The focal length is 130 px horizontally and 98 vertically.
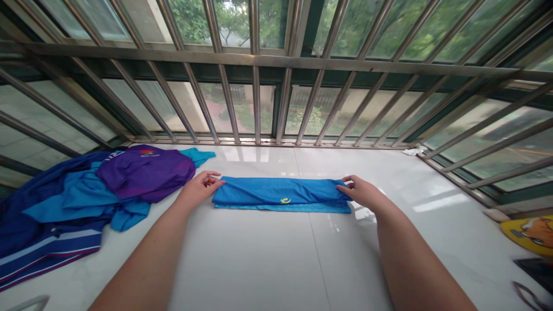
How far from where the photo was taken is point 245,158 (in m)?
0.806

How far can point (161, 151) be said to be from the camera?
510 mm

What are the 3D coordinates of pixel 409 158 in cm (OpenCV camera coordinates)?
(69.0, 4.7, 67.3)

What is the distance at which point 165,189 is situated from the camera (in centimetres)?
42.8

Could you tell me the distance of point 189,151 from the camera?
0.584 meters

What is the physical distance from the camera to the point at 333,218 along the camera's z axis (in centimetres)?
39.7

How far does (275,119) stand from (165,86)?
1.390 feet

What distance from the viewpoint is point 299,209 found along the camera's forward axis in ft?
1.370

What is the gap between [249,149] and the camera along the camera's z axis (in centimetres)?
73.2

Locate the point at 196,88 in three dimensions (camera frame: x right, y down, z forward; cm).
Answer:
(-25.0, -27.4, 44.0)

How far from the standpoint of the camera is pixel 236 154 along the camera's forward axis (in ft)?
2.518

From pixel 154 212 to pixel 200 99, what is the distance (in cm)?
49.7

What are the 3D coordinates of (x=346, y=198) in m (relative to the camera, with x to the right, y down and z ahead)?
(0.227, 0.191, 0.413)

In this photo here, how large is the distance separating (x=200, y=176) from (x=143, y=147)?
308 mm

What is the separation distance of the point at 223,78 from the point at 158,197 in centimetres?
53.0

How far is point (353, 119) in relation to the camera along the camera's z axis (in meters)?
0.554
